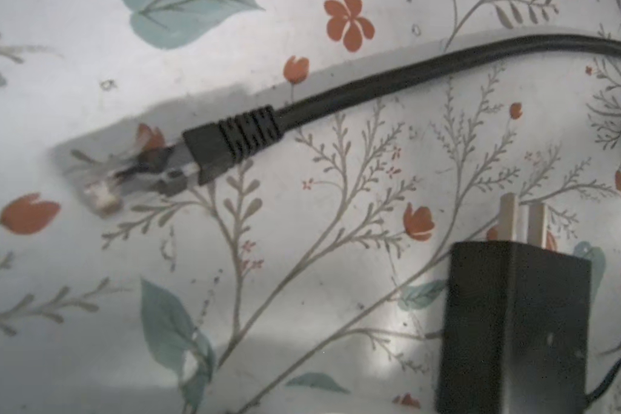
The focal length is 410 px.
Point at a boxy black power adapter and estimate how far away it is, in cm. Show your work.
Pixel: (512, 376)
Edges: (445, 313), (588, 326)
Size in the image = √((588 - 445)² + (326 - 313)²) = 144 px
Actual size ≈ 4.0 cm
Depth = focal length × actual size / size in the image = 410 × 4.0 / 144 = 11.4 cm
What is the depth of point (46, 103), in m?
0.088
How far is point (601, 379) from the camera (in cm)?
15.6
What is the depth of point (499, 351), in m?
0.106
